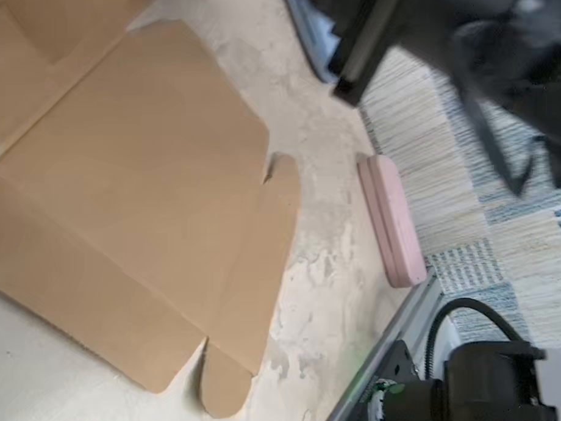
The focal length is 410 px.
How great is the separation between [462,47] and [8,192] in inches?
8.56

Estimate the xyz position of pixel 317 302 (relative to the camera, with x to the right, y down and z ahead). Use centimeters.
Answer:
(3.4, 8.0, 38.2)

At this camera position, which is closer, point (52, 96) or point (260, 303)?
point (52, 96)

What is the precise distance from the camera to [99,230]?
0.240m

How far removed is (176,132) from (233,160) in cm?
5.8

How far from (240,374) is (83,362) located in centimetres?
10.9

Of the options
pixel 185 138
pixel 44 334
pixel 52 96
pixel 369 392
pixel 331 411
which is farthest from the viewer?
pixel 369 392

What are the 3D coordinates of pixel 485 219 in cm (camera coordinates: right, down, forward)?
(30.6, 1.3, 59.9)

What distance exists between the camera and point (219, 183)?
0.330 metres

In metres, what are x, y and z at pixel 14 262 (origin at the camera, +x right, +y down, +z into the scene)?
(-0.127, 0.024, 0.201)

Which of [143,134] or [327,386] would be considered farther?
[327,386]

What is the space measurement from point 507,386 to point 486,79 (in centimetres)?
23.7

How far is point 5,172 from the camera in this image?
21.1cm

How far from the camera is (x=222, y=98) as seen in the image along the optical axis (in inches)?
14.36

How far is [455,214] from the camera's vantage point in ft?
2.037

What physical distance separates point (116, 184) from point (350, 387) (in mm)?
269

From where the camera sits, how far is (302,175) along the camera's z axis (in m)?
0.432

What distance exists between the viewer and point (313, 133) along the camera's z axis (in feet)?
1.565

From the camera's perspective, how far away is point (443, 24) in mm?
151

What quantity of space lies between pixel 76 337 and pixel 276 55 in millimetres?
352

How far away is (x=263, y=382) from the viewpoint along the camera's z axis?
300 mm

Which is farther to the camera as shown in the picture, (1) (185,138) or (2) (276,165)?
(2) (276,165)

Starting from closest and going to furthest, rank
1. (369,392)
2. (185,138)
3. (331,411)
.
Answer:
(185,138) → (331,411) → (369,392)
